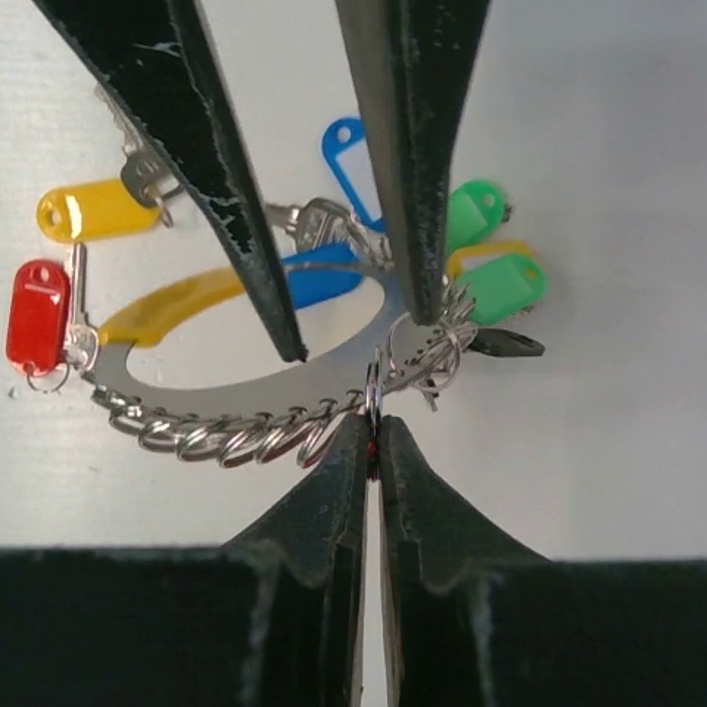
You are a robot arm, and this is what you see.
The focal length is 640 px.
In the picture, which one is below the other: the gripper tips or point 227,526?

point 227,526

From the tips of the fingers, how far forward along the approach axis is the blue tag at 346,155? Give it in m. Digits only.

0.141

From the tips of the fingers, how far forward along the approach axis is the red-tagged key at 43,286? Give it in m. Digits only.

0.103

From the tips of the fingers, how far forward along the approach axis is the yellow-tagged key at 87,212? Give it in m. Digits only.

0.122

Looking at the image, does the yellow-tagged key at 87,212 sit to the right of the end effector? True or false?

false

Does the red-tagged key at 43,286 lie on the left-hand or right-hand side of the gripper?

left

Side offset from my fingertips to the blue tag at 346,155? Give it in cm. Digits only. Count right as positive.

-1.1

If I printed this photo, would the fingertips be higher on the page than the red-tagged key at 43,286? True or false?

false

